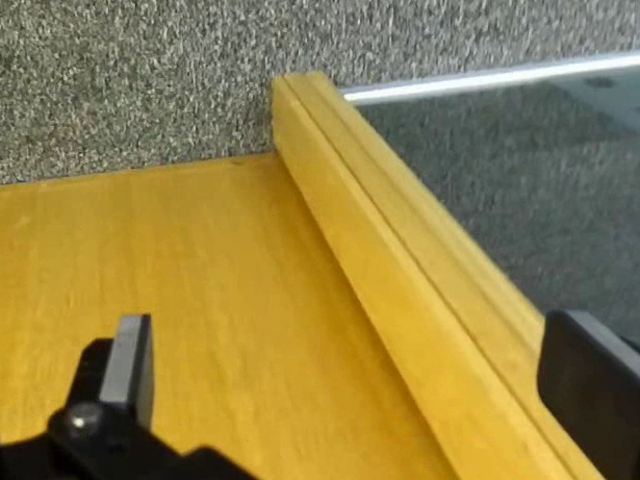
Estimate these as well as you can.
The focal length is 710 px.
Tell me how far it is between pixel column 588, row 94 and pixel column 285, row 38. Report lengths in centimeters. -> 50.7 cm
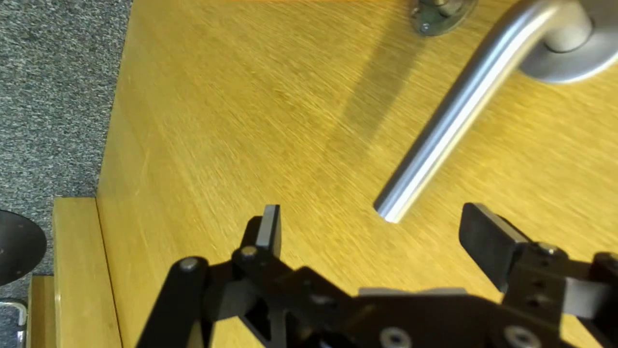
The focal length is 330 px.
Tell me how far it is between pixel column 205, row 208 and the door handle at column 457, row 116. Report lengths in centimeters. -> 40.1 cm
